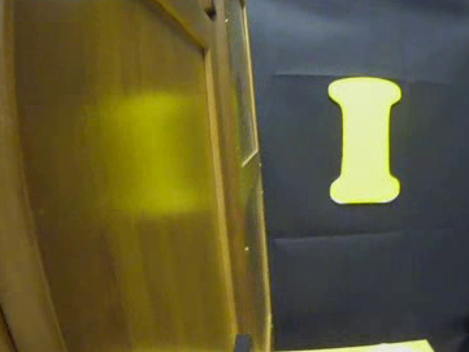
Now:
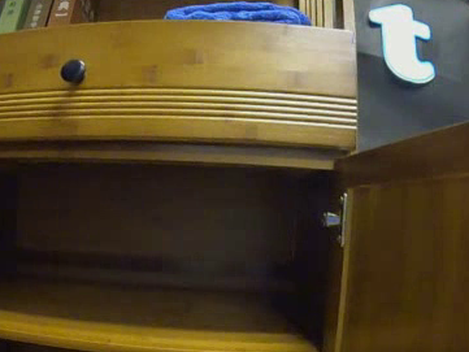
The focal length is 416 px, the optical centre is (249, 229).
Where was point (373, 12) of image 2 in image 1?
out of view
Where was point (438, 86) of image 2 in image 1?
out of view
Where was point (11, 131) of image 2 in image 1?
out of view
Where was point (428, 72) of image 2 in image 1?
out of view
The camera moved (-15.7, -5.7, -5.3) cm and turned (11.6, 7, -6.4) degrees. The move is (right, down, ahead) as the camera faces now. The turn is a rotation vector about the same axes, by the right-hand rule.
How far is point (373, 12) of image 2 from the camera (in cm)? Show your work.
In image 1: out of view, so can't triangulate
Depth ~ 100.1 cm
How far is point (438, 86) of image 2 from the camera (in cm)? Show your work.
In image 1: out of view, so can't triangulate
Depth ~ 103.8 cm
